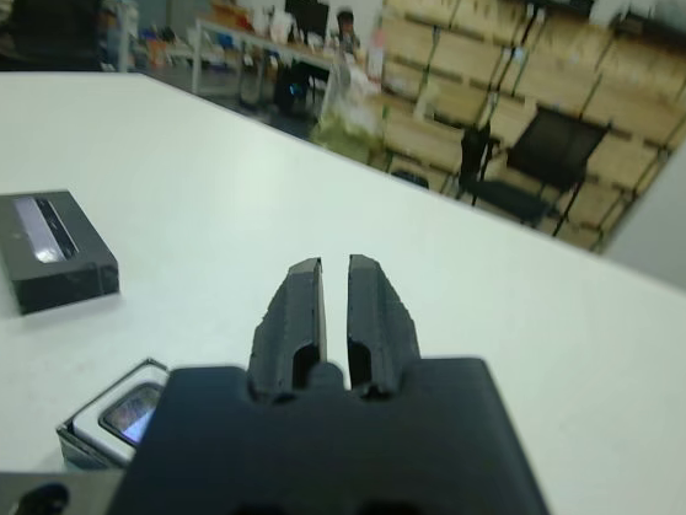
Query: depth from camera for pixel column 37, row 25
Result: The distance from the camera to pixel column 37, row 25 comes out to 142.8 centimeters.
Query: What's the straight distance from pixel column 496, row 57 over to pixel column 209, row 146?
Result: Measured in 3D, the distance from pixel column 496, row 57 to pixel column 209, row 146 is 251.7 centimeters.
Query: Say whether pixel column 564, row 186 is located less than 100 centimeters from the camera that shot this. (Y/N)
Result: N
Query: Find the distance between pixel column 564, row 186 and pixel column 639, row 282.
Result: The distance of pixel column 564, row 186 from pixel column 639, row 282 is about 181.2 centimeters.
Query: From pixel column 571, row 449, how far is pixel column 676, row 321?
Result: Pixel column 571, row 449 and pixel column 676, row 321 are 33.8 centimeters apart.
